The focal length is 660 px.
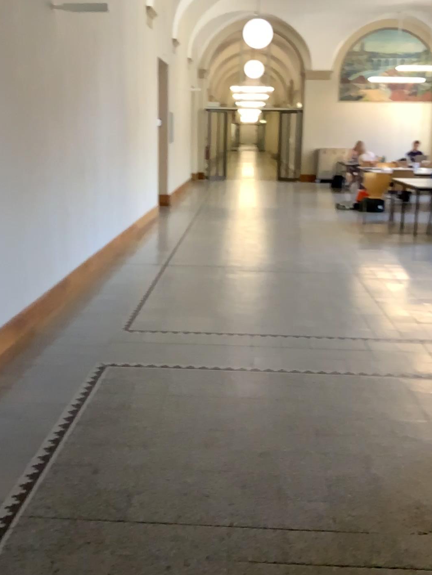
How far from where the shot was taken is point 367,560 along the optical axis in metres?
2.36

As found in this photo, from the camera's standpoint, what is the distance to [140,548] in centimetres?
240

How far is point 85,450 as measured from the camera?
10.1 ft

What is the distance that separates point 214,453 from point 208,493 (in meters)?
0.33

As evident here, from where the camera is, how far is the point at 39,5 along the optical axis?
4.61 m

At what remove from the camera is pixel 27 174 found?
453cm

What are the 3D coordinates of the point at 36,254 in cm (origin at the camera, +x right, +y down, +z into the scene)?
(-132, -24, 484)

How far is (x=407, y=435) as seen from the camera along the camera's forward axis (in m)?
3.29

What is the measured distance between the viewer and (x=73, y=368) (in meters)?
4.08

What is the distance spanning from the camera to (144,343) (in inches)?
179

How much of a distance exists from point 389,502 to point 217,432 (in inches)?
35.8

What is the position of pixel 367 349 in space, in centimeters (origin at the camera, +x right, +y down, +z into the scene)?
(103, 42, 453)

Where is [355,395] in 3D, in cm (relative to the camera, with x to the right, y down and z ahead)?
(79, 61, 377)

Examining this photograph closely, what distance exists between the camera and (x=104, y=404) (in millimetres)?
3575
